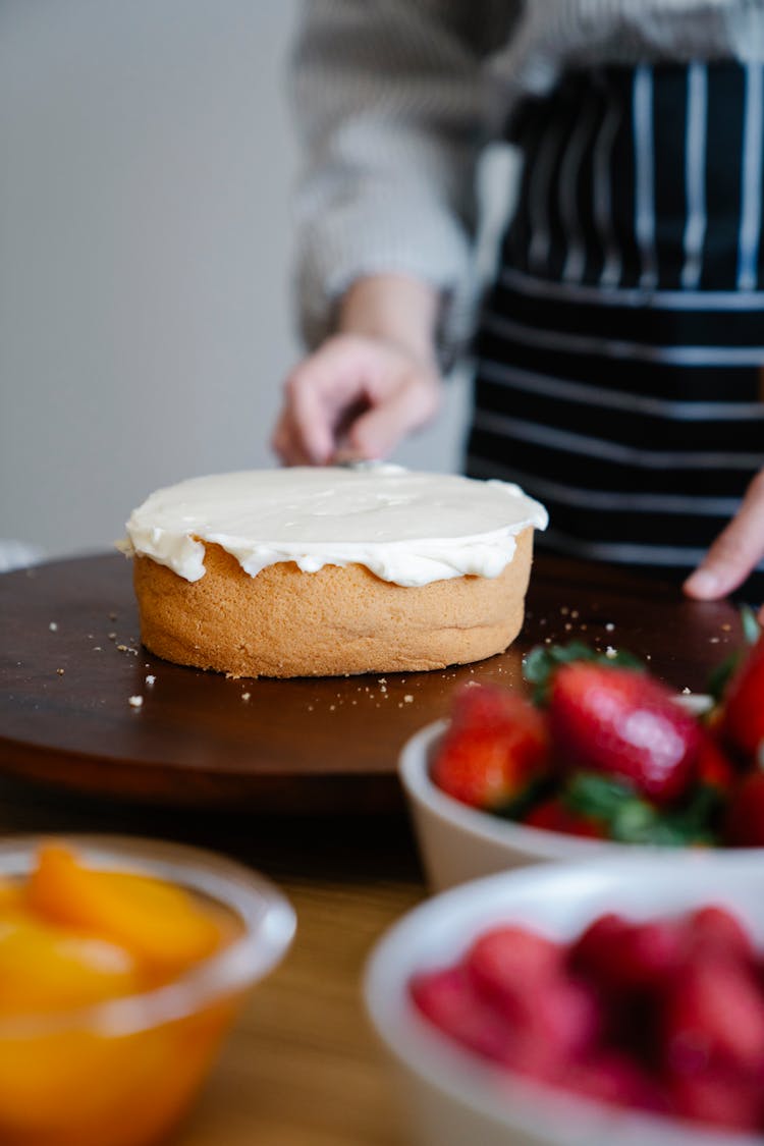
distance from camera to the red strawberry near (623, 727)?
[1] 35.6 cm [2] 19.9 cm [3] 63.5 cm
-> 3
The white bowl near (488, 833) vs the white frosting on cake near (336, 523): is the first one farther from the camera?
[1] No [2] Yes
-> 1
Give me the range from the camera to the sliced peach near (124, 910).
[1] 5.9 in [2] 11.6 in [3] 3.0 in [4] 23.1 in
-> 4
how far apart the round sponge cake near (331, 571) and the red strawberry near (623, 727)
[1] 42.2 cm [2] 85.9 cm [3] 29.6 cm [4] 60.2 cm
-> 3
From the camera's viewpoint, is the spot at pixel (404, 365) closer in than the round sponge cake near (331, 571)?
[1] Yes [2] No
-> 2
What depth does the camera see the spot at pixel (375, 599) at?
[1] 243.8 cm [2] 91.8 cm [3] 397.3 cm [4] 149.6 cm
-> 2
